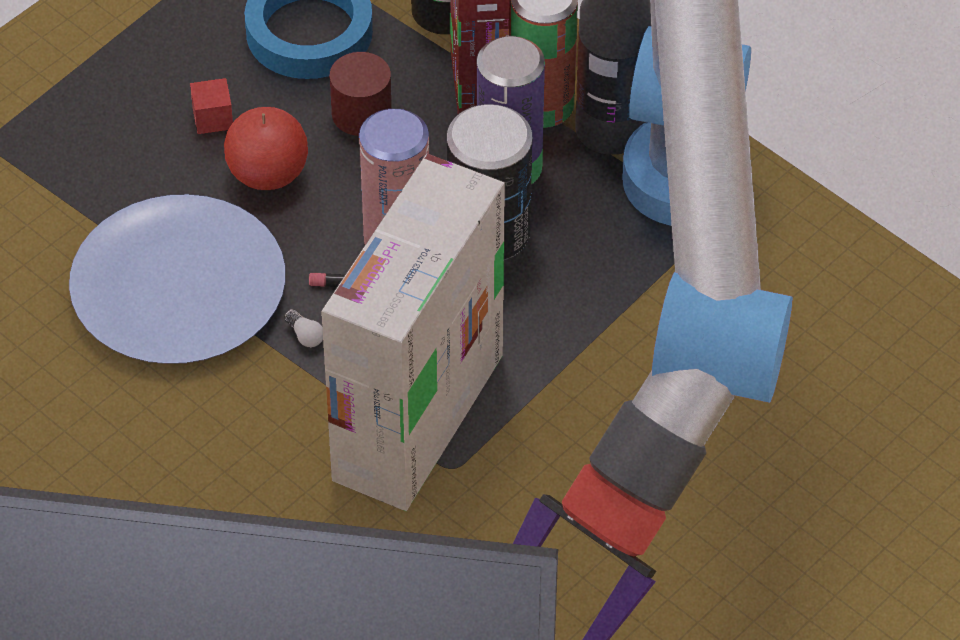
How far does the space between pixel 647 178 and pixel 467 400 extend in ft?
0.826

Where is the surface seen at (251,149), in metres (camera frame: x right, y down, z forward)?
(-0.182, -0.136, 2.554)

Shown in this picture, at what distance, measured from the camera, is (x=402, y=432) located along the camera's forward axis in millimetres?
2326

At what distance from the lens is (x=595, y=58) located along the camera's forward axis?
8.330ft

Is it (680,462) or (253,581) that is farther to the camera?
(680,462)

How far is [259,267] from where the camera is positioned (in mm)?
2535

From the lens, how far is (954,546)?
2.388 meters

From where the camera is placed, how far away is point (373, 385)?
229.8cm

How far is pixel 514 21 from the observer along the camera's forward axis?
2.556 meters

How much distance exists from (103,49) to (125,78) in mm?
39

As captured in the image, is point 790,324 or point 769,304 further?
point 790,324

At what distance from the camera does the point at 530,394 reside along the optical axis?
247.3 cm

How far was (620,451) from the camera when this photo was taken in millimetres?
2163

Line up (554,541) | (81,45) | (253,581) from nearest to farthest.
1. (253,581)
2. (554,541)
3. (81,45)

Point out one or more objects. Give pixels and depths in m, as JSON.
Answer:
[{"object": "can", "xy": [555, 47], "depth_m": 2.560}]

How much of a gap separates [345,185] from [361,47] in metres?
0.142

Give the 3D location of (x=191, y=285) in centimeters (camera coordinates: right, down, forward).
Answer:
(-22.8, -2.7, 253.3)

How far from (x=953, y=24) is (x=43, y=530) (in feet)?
7.712
